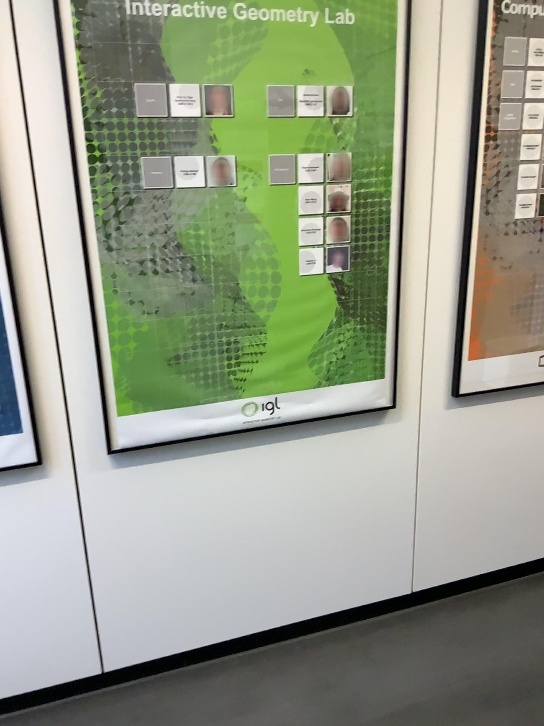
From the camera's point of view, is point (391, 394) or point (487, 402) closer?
point (391, 394)

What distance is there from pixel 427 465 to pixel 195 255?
3.65 ft

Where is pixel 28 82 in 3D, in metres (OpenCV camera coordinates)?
(-0.57, -0.64, 1.41)

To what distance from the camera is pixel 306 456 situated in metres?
1.95

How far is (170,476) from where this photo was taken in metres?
1.81

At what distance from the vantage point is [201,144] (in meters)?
1.55

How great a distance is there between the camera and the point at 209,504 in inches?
74.3

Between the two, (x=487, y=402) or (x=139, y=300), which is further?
(x=487, y=402)

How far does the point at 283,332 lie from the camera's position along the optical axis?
177 centimetres

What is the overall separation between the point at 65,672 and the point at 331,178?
67.0 inches

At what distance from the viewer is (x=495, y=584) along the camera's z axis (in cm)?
237

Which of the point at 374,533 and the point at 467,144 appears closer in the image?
the point at 467,144

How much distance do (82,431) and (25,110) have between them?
2.74 feet

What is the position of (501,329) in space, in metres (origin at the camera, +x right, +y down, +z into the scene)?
(0.77, -0.09, 2.02)

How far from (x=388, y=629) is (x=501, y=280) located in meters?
1.29

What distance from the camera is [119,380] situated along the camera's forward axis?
1661 mm

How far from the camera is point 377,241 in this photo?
178 centimetres

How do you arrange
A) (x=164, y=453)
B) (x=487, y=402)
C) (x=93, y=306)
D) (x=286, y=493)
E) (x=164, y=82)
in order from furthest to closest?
(x=487, y=402)
(x=286, y=493)
(x=164, y=453)
(x=93, y=306)
(x=164, y=82)

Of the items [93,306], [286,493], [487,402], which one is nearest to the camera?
[93,306]

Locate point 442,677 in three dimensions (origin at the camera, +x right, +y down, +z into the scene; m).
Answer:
(0.56, 1.05, 1.96)

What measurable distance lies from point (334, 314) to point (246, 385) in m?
0.34

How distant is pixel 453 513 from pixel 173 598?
1.04m

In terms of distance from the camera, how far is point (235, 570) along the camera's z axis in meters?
1.99
